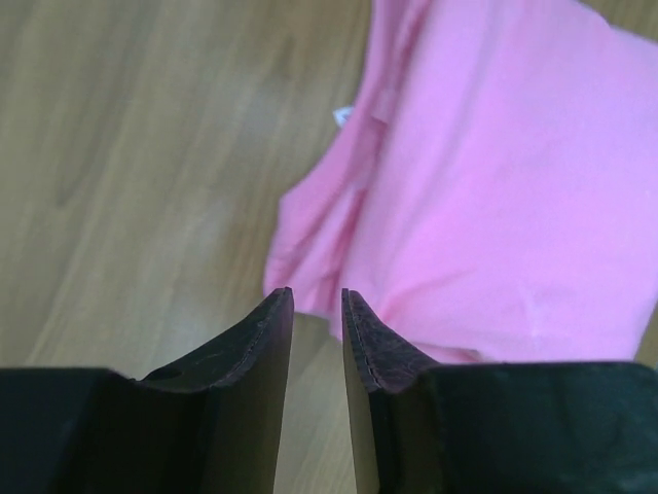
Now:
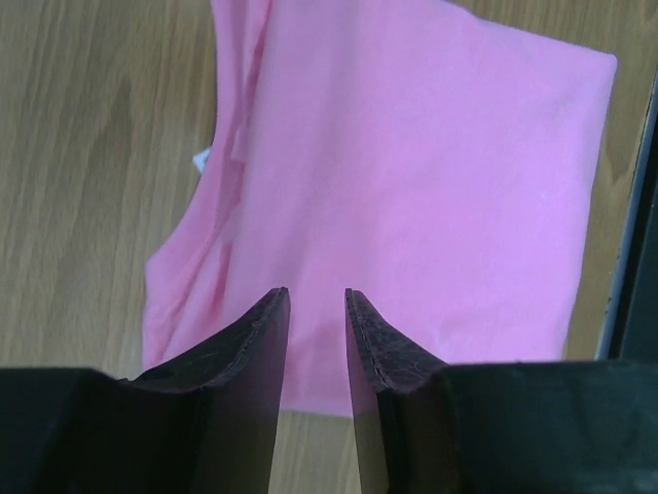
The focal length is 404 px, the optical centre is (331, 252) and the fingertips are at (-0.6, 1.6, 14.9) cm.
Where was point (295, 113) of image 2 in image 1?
[441, 85]
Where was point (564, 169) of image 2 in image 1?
out of view
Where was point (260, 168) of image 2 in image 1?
[404, 128]
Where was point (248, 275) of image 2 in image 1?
[380, 219]
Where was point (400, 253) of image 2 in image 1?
[509, 224]
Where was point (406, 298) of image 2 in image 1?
[508, 265]
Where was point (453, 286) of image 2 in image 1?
[552, 261]
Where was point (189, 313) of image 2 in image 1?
[316, 246]
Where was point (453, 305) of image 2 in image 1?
[549, 278]
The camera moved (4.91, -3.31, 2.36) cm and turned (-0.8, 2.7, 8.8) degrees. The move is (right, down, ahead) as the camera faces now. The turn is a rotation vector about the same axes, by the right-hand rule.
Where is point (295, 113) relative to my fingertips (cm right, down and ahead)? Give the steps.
In image 1: (441, 85)
Lens distortion: small
With the camera's turn undone = (441, 85) rotated by (0.8, -2.7, -8.8) degrees = (394, 67)
Shift in x = 394 − 295 = 99 px
Pixels from centre = 394 − 331 = 63 px
Depth = (focal length × move right − pixels from centre × move ahead) ÷ shift = (404 × 4.91 − 63 × 2.36) ÷ 99 = (1983.64 − 148.68) ÷ 99 = 1834.96 ÷ 99 = 18.5 cm
Right of the camera = (x − centre x) × depth ÷ focal length = (295 − 331) × 18.5 ÷ 404 = -1.6 cm
Down from the camera = (y − centre y) × depth ÷ focal length = (113 − 252) × 18.5 ÷ 404 = -6.4 cm
From the fingertips = (right, down, depth) − fingertips = (-1.6, -6.4, 18.5) − (-0.6, 1.6, 14.9) = (-1.0, -8.0, 3.6) cm
Between the fingers? no
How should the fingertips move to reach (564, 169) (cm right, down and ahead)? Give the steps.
In image 1: out of view, so can't triangulate
Depth ≈ 21.1 cm
Right of the camera = (x − centre x) × depth ÷ focal length = (564 − 331) × 21.1 ÷ 404 = 12.2 cm
Down from the camera = (y − centre y) × depth ÷ focal length = (169 − 252) × 21.1 ÷ 404 = -4.3 cm
From the fingertips = (right, down, depth) − fingertips = (12.2, -4.3, 21.1) − (-0.6, 1.6, 14.9) = (12.8, -5.9, 6.2) cm
Between the fingers? no
